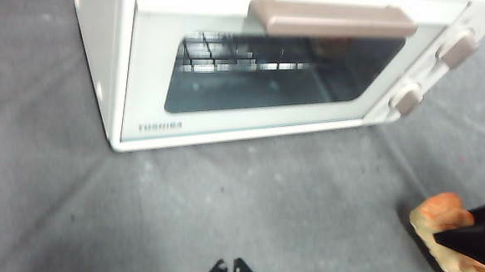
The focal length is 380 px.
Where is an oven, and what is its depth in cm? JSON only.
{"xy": [149, 79], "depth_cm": 28.3}
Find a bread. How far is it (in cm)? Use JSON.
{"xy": [438, 212], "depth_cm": 40.4}
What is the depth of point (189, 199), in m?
0.375
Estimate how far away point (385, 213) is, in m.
0.446
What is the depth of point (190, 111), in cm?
33.7
